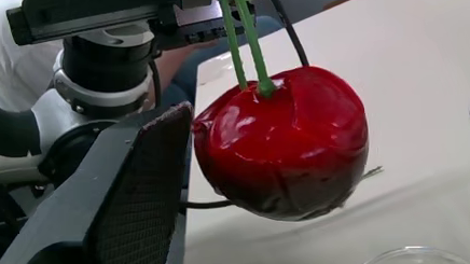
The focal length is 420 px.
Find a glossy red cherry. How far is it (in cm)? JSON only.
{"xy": [279, 141], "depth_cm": 8.2}
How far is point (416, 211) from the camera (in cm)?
31.6
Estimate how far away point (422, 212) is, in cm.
31.4
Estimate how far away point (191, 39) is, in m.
0.144
